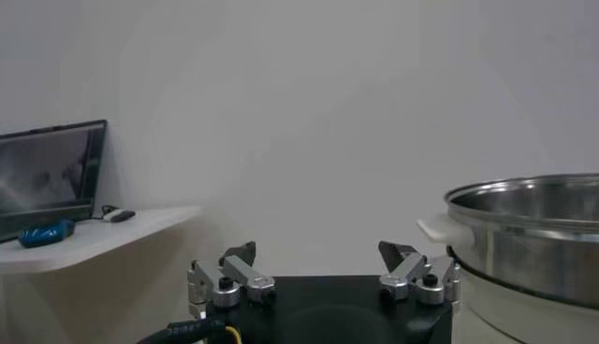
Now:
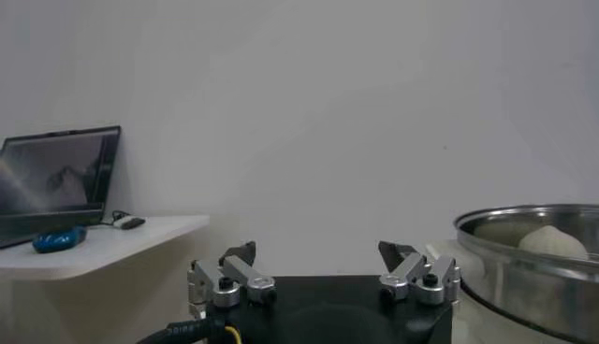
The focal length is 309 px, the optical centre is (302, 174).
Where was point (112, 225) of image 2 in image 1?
[102, 219]
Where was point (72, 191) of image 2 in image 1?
[59, 187]
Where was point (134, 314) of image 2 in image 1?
[130, 309]
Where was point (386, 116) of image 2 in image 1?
[374, 97]
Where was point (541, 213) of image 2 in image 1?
[530, 185]
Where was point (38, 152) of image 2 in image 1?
[22, 150]
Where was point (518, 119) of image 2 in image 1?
[505, 94]
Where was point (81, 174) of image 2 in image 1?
[68, 170]
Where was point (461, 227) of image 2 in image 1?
[452, 201]
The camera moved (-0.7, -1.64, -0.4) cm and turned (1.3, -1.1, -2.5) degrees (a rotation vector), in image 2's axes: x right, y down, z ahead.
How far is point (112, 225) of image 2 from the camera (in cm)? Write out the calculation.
Same point in image 1: (102, 219)
Lens distortion: small
Corrected for the turn = (102, 219) rotated by (-1.3, 1.1, 2.5) degrees = (108, 217)
Shift in y = 217 - 225 = -8 px, too small to triangulate
Depth ≈ 61.6 cm
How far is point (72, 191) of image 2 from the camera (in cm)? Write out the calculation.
Same point in image 1: (59, 187)
Lens distortion: small
Corrected for the turn = (59, 187) rotated by (-1.3, 1.1, 2.5) degrees = (68, 183)
Shift in y = 183 - 191 = -8 px, too small to triangulate
Depth ≈ 72.1 cm
